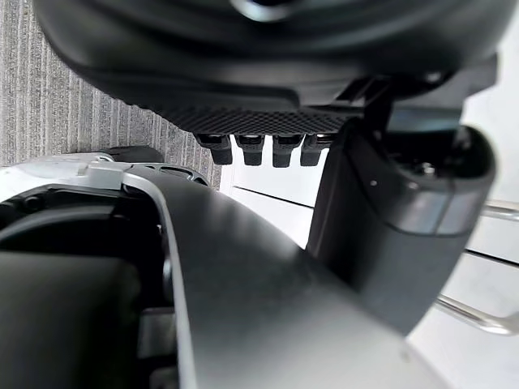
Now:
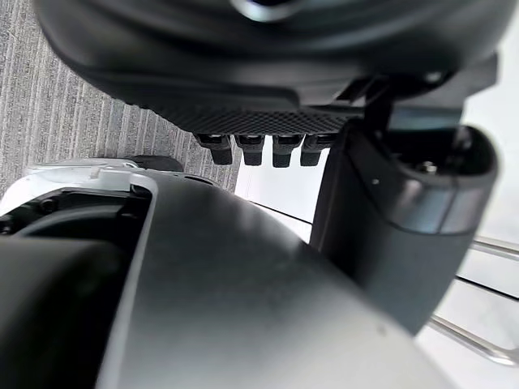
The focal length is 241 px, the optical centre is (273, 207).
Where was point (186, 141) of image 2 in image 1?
[163, 128]
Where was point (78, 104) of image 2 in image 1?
[43, 97]
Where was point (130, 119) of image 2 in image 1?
[100, 109]
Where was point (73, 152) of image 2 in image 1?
[44, 149]
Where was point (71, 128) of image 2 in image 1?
[39, 123]
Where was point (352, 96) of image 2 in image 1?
on the gripper
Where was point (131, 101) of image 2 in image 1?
on the gripper
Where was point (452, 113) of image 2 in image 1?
on the gripper
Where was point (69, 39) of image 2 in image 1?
on the gripper
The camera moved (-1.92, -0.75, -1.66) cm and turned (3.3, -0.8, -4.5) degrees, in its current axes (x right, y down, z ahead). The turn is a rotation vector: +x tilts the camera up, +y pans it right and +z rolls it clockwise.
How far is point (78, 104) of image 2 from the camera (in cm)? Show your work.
Same point in image 1: (43, 97)
Lens distortion: too large to triangulate
Depth by eye: about 48.7 cm
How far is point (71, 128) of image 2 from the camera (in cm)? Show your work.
Same point in image 1: (39, 123)
Lens distortion: too large to triangulate
Depth by eye: about 48.9 cm
